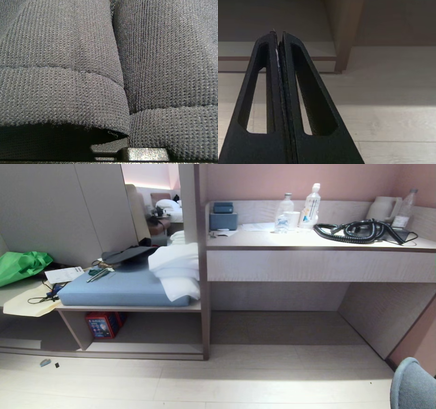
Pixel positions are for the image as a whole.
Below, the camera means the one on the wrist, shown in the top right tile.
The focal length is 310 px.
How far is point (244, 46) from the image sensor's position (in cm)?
96.0

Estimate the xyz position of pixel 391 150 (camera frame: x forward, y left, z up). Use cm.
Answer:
(88.7, -16.2, -17.8)

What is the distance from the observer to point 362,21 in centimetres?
123.3

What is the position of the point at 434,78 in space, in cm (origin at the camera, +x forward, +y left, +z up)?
(109.1, -33.3, 1.4)

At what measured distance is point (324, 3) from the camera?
1.163m

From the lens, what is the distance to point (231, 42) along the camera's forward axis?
969mm

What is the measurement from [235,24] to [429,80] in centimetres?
66.2

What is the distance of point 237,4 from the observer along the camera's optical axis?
1098mm

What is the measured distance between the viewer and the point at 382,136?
914 millimetres

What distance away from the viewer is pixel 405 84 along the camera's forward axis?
41.61 inches

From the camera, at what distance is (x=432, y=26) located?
1.269m

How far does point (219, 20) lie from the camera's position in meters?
1.026

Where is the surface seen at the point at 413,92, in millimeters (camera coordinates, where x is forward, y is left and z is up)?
(1038, -257, -29)
